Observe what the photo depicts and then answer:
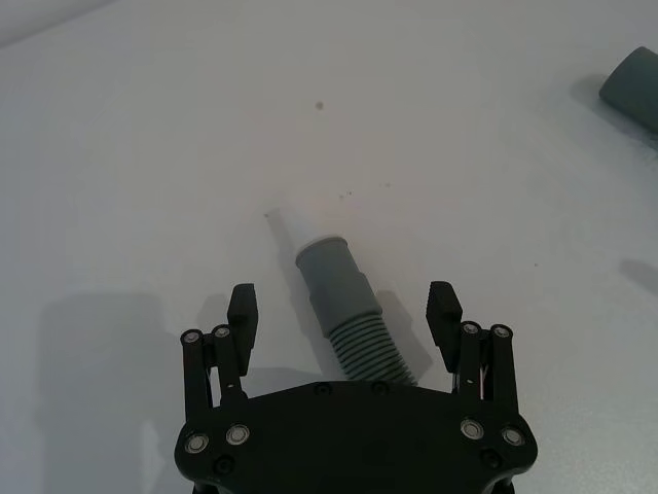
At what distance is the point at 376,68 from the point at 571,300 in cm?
19.7

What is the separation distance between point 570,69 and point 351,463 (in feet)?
1.016

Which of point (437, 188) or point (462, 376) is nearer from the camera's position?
point (462, 376)

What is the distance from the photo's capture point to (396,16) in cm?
31.3

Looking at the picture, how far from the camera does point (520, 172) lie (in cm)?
24.4

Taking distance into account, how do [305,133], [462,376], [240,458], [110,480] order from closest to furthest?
[240,458]
[462,376]
[110,480]
[305,133]

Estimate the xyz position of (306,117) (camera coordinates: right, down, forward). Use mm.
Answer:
(-14, -88, 271)

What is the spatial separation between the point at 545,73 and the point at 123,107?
0.984ft

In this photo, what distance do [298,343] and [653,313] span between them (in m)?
0.175

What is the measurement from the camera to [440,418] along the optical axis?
103mm

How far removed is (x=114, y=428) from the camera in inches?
7.64

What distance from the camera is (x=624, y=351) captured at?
0.189 meters

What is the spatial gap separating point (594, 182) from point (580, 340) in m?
0.100

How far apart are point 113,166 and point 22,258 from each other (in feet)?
0.253

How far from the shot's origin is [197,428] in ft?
0.334

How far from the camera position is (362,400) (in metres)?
0.108

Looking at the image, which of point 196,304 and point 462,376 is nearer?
point 462,376

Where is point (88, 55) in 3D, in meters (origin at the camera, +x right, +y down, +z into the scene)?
(-0.184, -0.149, 0.308)

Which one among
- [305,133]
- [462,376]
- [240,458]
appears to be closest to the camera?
[240,458]

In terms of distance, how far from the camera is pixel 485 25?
1.002 ft

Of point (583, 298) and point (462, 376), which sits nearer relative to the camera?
point (462, 376)

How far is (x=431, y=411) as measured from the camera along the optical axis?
0.104 metres

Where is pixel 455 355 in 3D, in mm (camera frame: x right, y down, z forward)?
(46, 38, 144)
